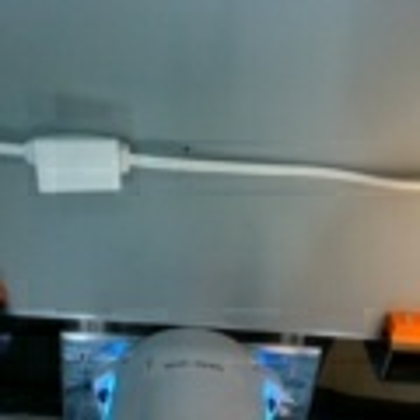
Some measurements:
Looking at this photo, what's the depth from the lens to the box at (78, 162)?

The depth is 0.293 m.

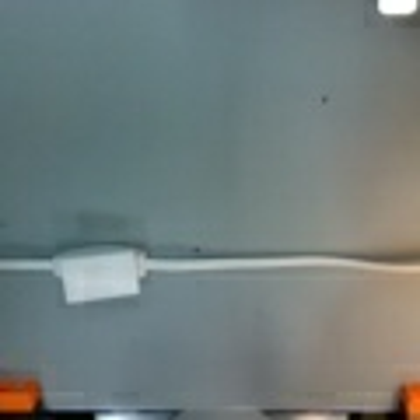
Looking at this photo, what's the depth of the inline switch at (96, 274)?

The depth is 0.325 m.

